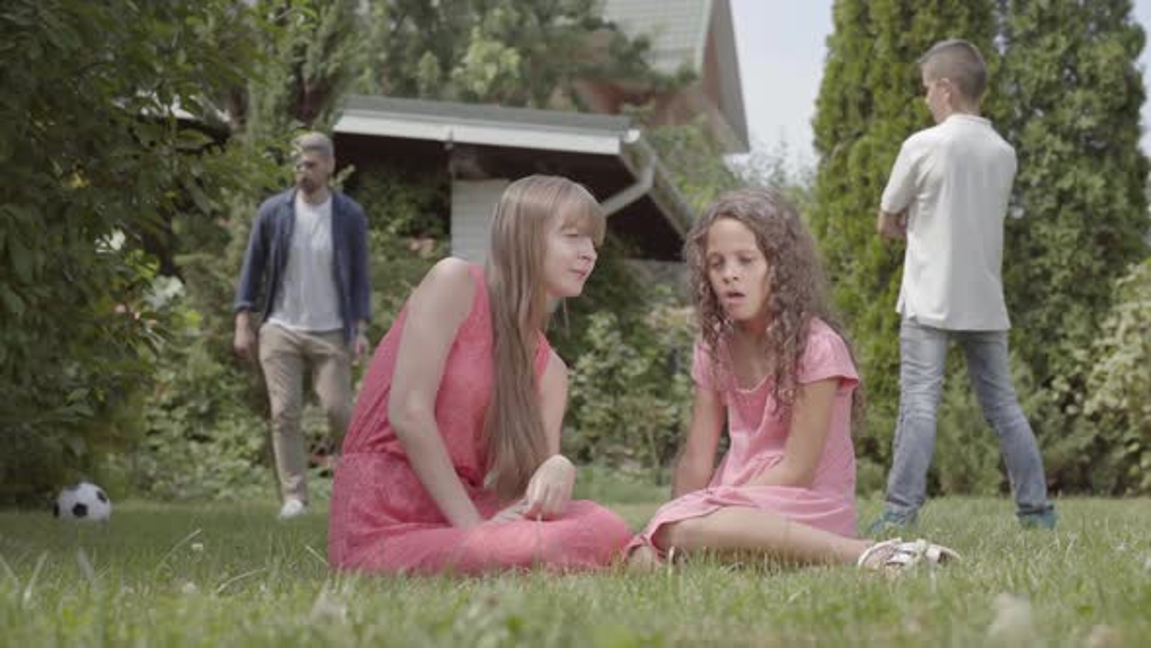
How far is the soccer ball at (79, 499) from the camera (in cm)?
652.0
